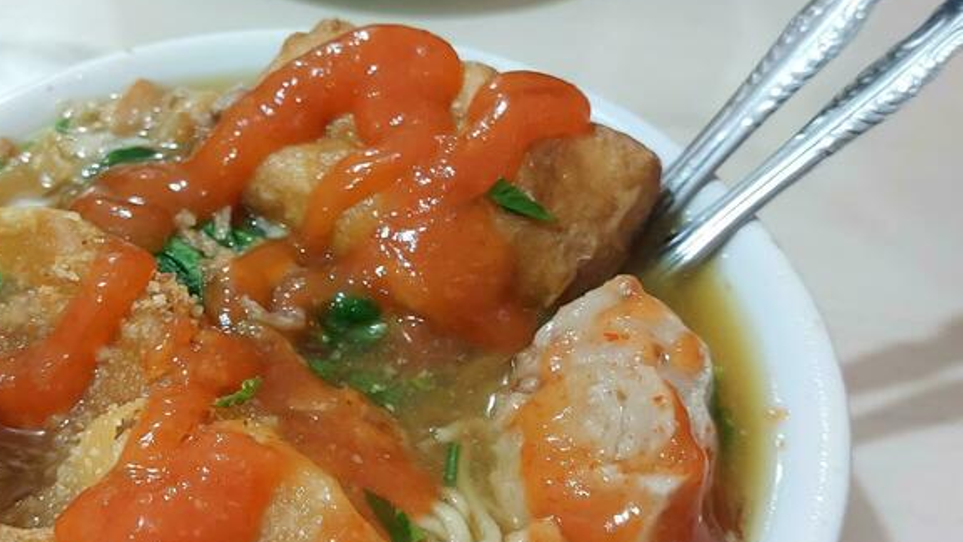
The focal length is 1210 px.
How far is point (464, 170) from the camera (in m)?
0.274
